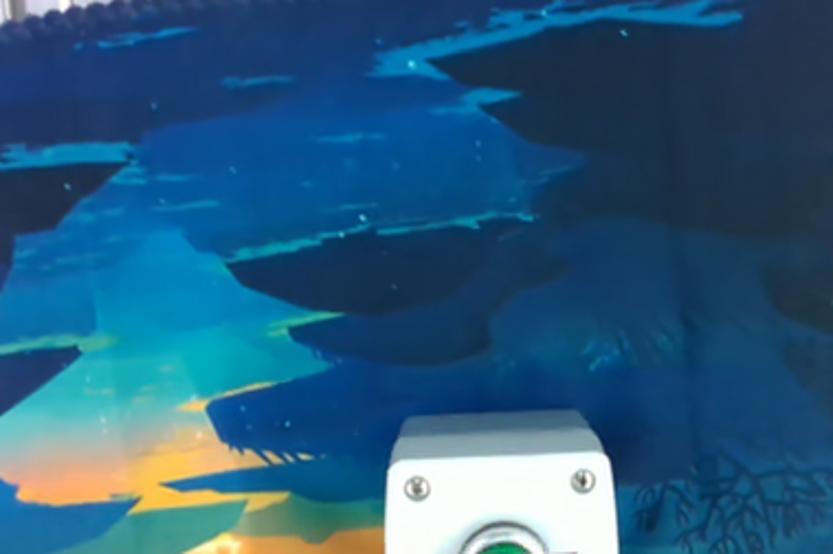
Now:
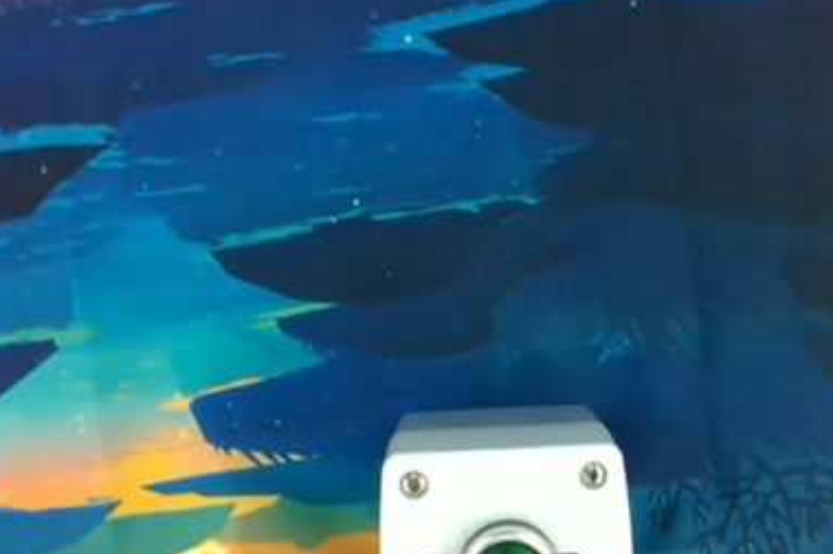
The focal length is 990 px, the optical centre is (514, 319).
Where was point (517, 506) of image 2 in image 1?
[513, 509]
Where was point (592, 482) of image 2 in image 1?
[582, 487]
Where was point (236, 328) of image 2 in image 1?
[249, 336]
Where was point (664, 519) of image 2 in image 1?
[649, 518]
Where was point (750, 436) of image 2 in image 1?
[730, 440]
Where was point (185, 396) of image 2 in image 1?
[201, 399]
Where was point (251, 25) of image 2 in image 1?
[263, 50]
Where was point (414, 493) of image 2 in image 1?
[417, 496]
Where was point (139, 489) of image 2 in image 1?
[158, 486]
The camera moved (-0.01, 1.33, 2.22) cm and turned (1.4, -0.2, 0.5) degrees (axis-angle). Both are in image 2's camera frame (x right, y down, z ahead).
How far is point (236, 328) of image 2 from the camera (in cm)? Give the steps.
Match in image 1: (249, 336)
Lens distortion: small
With the camera's turn undone = (249, 336) rotated by (-1.4, 0.2, -0.5) degrees = (253, 362)
Disparity in y = 362 - 328 = 34 px
Pixels from centre = 362 - 319 = 43 px
Depth = (focal length * move down - pixels from centre * move ahead) / disparity = (990 * 1.33 - 43 * 2.22) / 34 = (1316.7 - 95.46) / 34 = 1221.24 / 34 = 35.9 cm
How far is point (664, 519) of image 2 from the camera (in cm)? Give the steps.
Match in image 1: (649, 518)
Lens distortion: small
With the camera's turn undone = (649, 518) rotated by (-1.4, 0.2, -0.5) degrees = (655, 542)
Disparity in y = 542 - 519 = 23 px
Pixels from centre = 542 - 319 = 223 px
Depth = (focal length * move down - pixels from centre * move ahead) / disparity = (990 * 1.33 - 223 * 2.22) / 23 = (1316.7 - 495.06) / 23 = 821.64 / 23 = 35.7 cm
